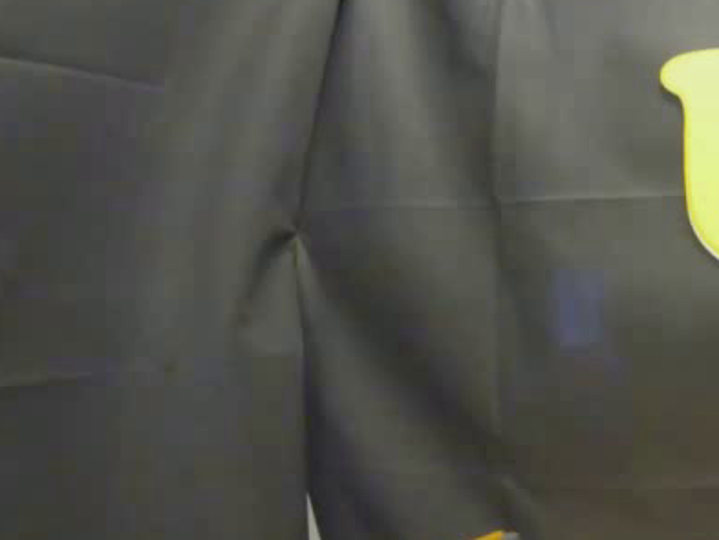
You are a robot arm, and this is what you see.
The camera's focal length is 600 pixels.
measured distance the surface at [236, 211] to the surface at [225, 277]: 10 centimeters
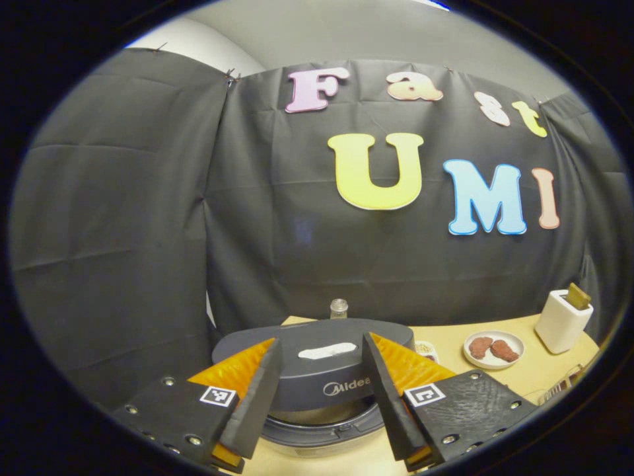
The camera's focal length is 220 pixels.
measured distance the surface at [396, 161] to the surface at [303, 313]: 74 centimeters
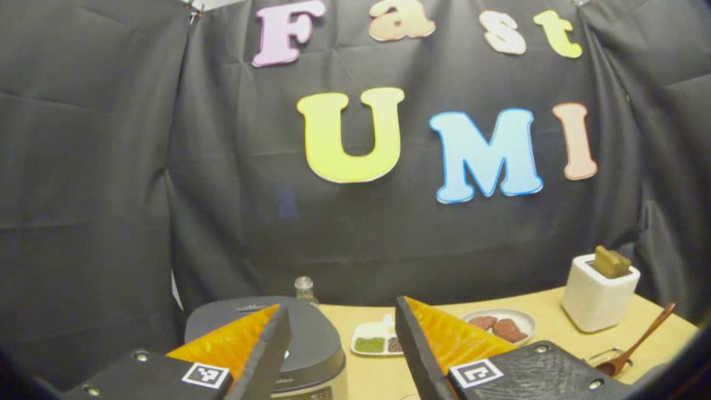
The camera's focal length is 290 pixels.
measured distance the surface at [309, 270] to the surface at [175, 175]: 66 centimeters
